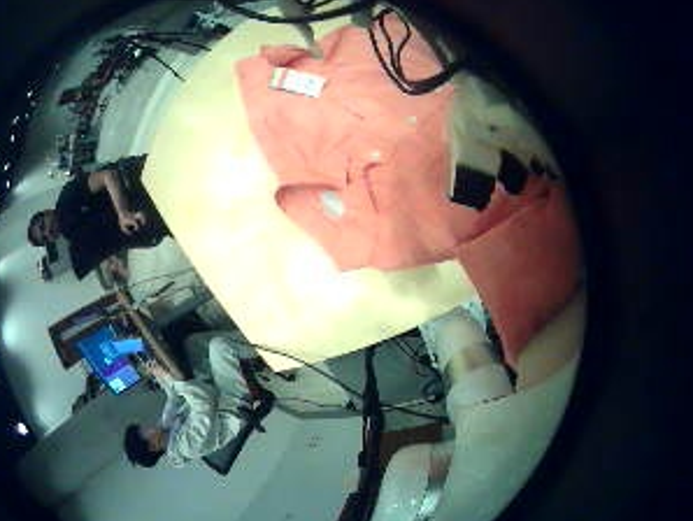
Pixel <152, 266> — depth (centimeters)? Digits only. 134.1
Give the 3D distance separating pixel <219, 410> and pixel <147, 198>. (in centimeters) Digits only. 129.5
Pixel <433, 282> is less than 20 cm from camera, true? No
